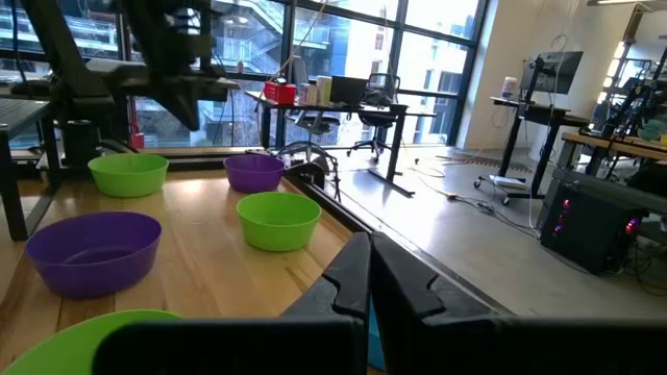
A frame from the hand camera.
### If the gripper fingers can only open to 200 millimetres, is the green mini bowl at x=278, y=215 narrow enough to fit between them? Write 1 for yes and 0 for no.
1

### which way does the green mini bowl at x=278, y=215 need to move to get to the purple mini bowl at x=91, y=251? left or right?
left

